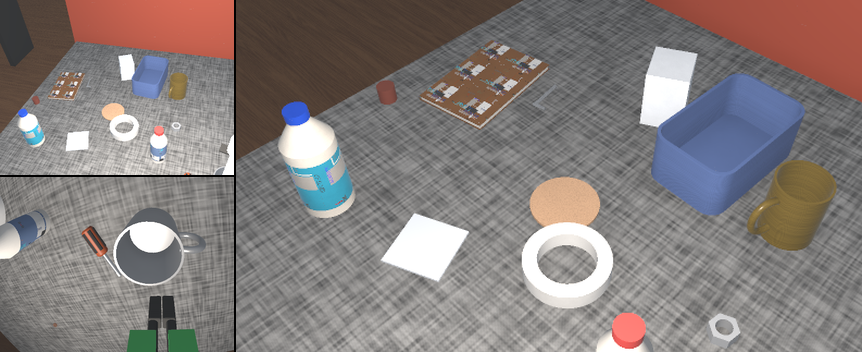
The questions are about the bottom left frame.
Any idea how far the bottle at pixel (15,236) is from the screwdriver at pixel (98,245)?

6 inches

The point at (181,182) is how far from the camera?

9 inches

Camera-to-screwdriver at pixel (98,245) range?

11 inches

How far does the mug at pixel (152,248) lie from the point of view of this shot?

11 inches

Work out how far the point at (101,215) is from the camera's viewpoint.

11 inches

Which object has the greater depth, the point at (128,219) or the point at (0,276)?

the point at (0,276)

